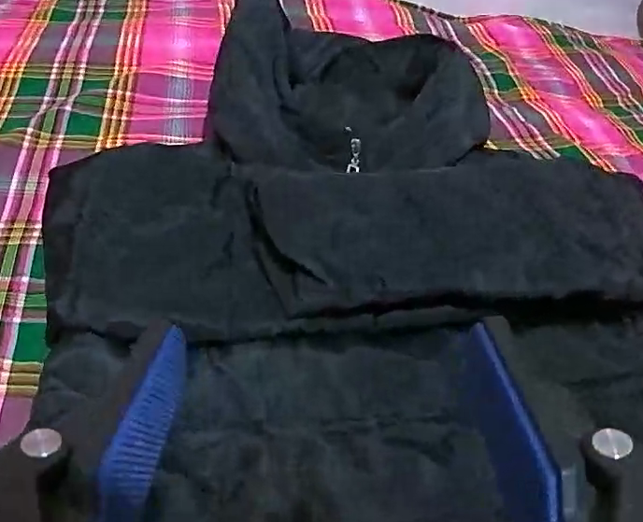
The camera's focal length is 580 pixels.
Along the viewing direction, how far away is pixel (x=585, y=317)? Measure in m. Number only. 0.395
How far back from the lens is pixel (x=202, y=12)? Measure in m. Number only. 0.746
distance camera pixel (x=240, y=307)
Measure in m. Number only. 0.345
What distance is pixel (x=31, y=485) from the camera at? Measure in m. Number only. 0.068
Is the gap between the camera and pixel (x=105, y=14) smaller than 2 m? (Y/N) Y.
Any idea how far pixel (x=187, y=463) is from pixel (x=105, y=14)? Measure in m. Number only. 0.667
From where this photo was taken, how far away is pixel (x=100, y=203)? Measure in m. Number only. 0.370
